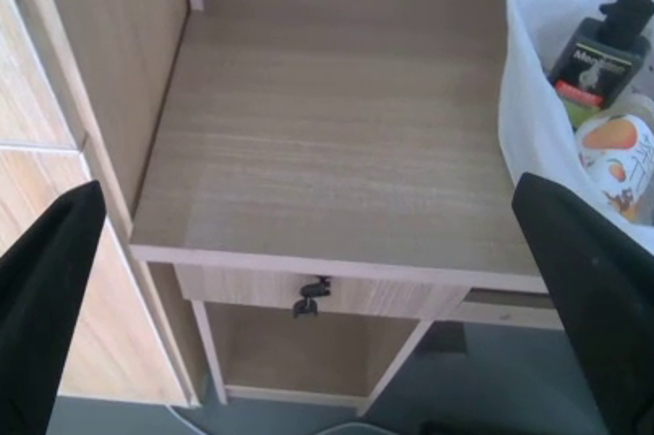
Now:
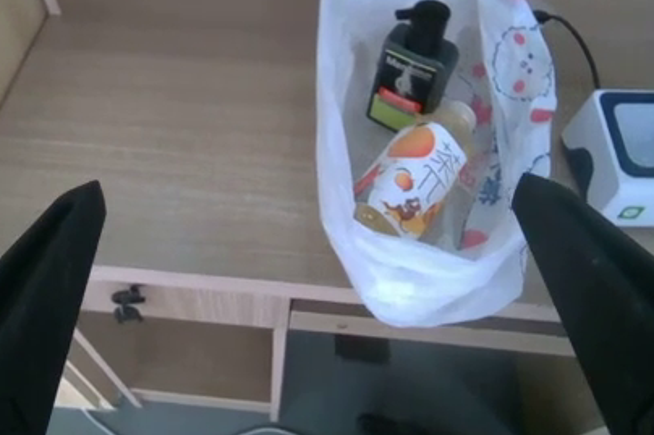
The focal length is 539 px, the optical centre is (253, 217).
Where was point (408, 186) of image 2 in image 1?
[622, 177]
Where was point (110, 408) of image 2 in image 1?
[197, 404]
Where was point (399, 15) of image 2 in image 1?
[602, 9]
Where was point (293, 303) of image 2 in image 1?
[471, 292]
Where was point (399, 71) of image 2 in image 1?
[587, 65]
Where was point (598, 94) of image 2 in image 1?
out of view
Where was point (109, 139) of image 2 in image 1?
[282, 133]
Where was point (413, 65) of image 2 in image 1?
[606, 58]
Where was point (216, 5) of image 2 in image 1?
[354, 1]
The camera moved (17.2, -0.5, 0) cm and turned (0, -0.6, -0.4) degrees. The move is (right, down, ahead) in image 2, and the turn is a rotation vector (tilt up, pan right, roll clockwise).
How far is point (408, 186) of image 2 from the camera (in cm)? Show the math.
Match in image 1: (622, 177)
Lens distortion: small
Corrected for the turn = (622, 177) rotated by (0, 0.6, 0.4) degrees = (631, 179)
Shift in x = 631 - 408 = 223 px
Pixels from centre = 631 - 253 = 378 px
Depth = (focal length × move right - pixels from centre × move ahead) / shift = (539 × 17.2 - 378 × 0) / 223 = (9270.8 - 0) / 223 = 9270.8 / 223 = 41.6 cm
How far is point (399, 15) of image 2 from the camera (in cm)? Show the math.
Match in image 1: (602, 9)
Lens distortion: small
Corrected for the turn = (602, 9) rotated by (0, 0.6, 0.4) degrees = (612, 10)
Shift in x = 612 - 399 = 213 px
Pixels from centre = 612 - 253 = 359 px
Depth = (focal length × move right - pixels from centre × move ahead) / shift = (539 × 17.2 - 359 × 0) / 213 = (9270.8 - 0) / 213 = 9270.8 / 213 = 43.5 cm
